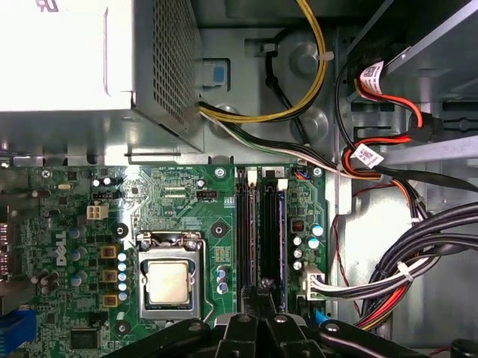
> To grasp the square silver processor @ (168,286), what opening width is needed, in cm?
It's about 3.0 cm across.
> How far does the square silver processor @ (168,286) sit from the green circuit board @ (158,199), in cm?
6.5 cm or so.
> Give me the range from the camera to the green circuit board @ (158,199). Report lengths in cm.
Depth: 22.3 cm.
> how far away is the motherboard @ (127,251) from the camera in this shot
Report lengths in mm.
221 mm or so.
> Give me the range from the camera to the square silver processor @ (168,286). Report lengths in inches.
8.6 in or so.
